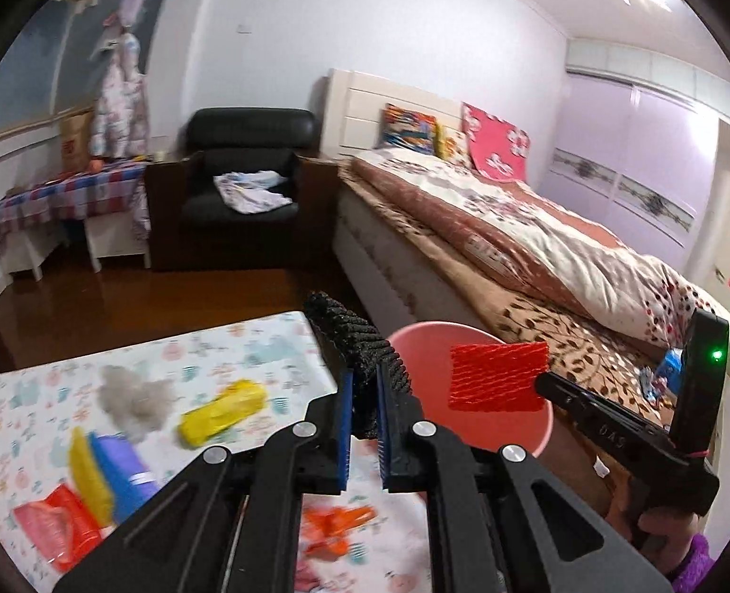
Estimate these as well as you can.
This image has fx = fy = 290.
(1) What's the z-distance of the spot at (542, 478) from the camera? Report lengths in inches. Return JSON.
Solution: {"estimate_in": 2.1}
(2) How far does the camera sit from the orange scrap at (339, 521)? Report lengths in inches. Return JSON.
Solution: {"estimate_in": 6.2}
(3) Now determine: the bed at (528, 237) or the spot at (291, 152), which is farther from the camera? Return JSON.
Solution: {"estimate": "spot at (291, 152)"}
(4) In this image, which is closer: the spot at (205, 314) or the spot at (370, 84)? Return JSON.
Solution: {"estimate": "spot at (205, 314)"}
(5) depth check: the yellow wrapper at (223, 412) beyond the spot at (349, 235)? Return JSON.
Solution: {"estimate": false}
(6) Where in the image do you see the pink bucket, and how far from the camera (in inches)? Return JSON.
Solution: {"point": [542, 429], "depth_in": 10.2}
